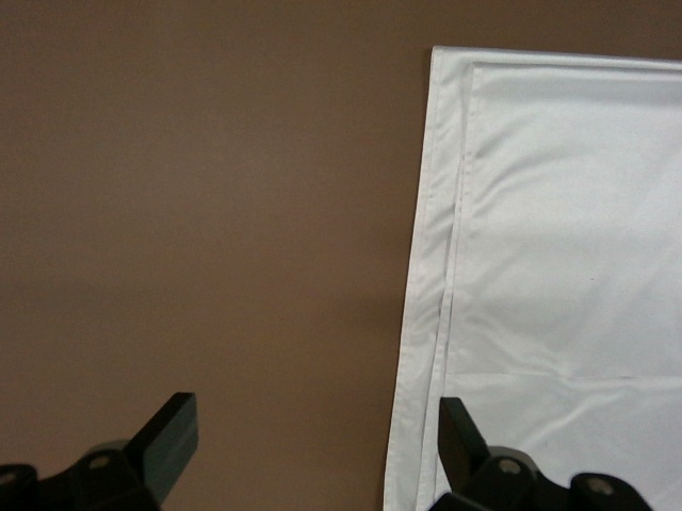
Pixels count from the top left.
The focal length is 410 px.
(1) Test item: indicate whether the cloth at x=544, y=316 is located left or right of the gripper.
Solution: Right, that's it.
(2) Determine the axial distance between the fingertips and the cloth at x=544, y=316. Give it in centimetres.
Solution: Close to 32.1 centimetres.
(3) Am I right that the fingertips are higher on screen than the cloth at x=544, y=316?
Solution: No.
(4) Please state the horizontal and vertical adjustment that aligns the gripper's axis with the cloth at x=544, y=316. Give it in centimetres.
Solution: Go 24.6 centimetres to the right and 3.3 centimetres down.
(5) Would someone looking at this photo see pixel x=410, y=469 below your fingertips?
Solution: Yes.
